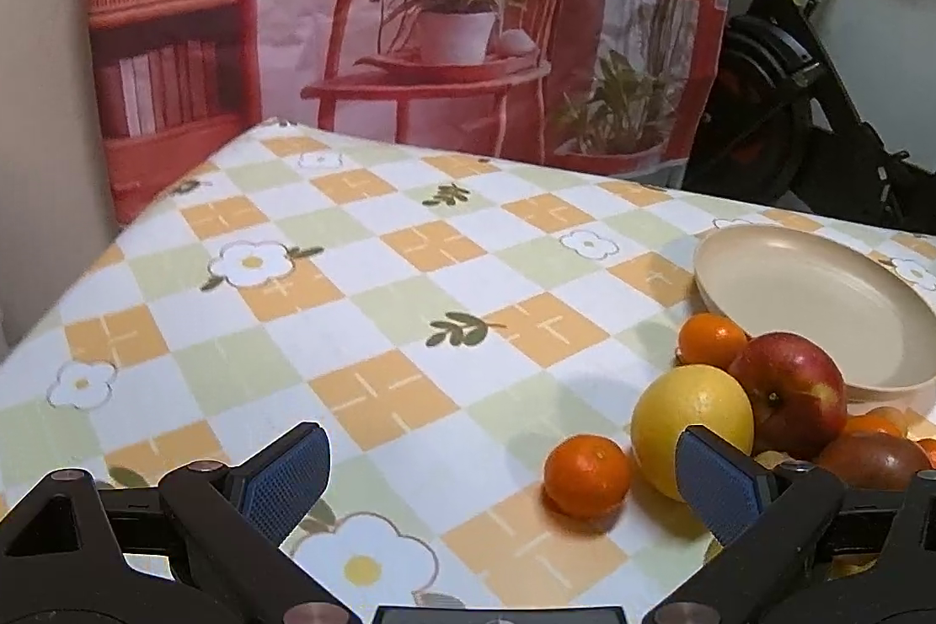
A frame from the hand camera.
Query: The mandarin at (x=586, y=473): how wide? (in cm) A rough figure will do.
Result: 4 centimetres
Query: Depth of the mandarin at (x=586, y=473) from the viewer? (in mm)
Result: 249 millimetres
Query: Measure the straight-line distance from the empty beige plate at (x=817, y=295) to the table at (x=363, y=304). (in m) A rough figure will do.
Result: 0.32 metres
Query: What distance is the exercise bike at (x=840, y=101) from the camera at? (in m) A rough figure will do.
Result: 1.22 metres
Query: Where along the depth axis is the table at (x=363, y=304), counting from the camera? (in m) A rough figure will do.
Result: 0.37 metres
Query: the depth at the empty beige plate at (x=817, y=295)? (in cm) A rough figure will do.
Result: 43 centimetres
